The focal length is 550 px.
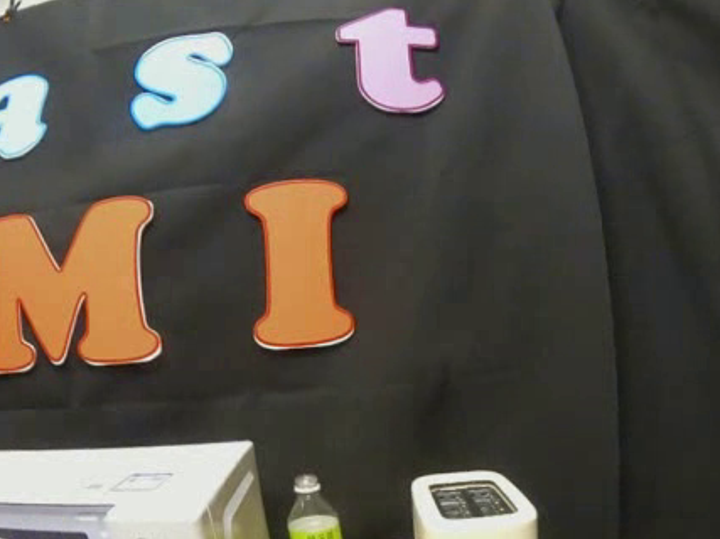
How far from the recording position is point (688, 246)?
0.80 metres

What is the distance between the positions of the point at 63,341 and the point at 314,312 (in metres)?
0.47

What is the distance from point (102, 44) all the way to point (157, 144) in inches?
13.89

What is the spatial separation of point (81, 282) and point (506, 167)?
2.748 feet

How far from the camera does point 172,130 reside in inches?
37.86

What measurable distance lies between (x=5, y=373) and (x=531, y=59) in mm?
1299

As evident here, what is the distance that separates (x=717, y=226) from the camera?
740 millimetres

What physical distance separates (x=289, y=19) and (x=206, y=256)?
23.82 inches

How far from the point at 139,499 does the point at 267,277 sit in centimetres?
56.8

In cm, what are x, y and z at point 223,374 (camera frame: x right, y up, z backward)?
(-23.7, -19.8, -88.5)

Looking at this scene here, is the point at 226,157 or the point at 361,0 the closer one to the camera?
the point at 226,157

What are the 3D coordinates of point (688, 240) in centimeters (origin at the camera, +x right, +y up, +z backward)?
(55.8, 7.9, -80.2)

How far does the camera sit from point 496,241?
3.232ft

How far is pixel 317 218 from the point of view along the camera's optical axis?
0.95 m

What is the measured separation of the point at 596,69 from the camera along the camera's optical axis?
107.4cm

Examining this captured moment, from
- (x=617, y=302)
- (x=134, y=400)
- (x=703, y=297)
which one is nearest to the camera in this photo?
(x=703, y=297)

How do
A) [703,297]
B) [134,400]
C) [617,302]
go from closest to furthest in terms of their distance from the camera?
[703,297] < [134,400] < [617,302]

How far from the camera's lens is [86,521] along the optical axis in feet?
1.23

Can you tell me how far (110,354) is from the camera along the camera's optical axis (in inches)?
34.18

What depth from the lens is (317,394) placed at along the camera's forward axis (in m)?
0.90

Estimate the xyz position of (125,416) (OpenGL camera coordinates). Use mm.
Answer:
(-421, -276, -853)

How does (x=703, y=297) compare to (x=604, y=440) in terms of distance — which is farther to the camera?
(x=604, y=440)
